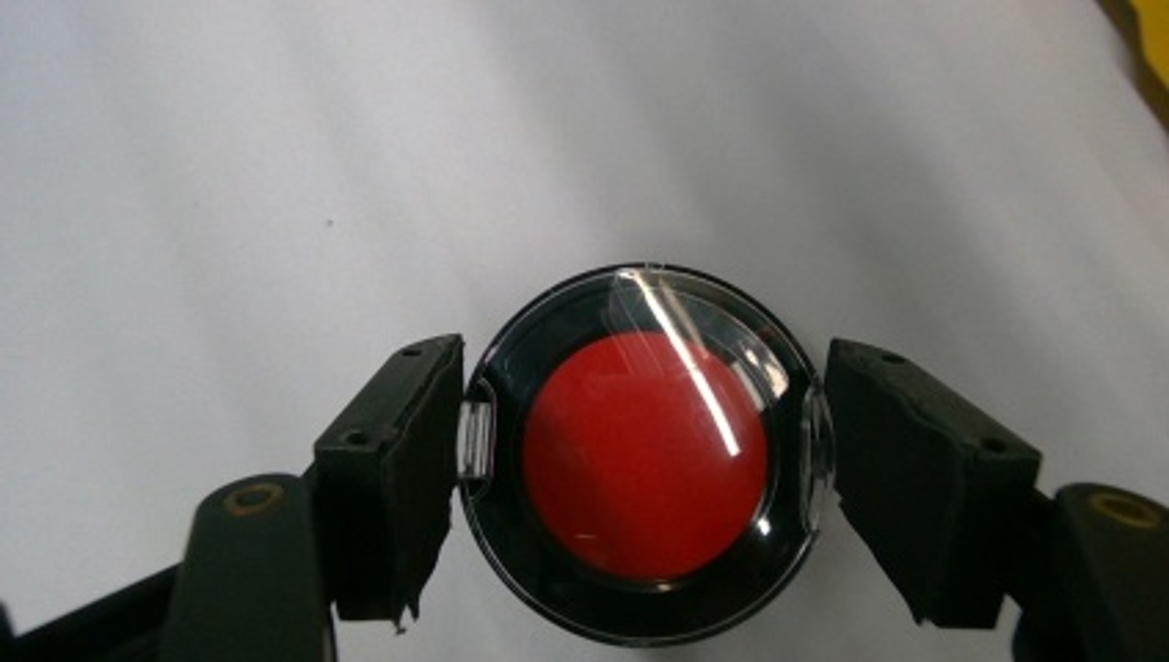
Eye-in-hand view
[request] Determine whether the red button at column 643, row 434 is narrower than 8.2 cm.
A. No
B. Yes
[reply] B. Yes
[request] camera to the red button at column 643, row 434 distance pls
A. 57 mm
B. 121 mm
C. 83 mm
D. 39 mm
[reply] C. 83 mm
